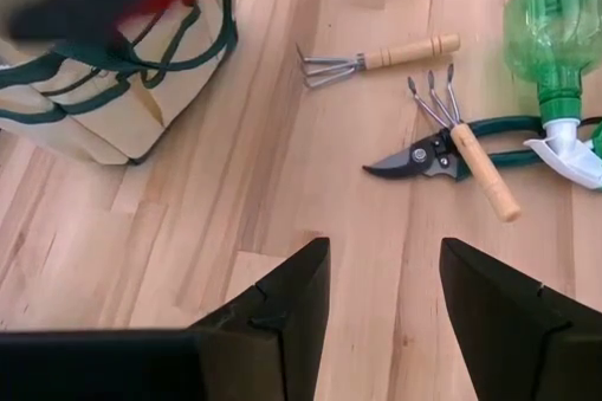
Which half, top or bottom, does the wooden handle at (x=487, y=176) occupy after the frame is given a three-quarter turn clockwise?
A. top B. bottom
A. top
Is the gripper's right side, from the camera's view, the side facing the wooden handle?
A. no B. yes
B. yes
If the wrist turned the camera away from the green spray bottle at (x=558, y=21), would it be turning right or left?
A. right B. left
B. left
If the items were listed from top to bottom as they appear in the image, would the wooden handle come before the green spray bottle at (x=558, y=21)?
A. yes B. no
B. no
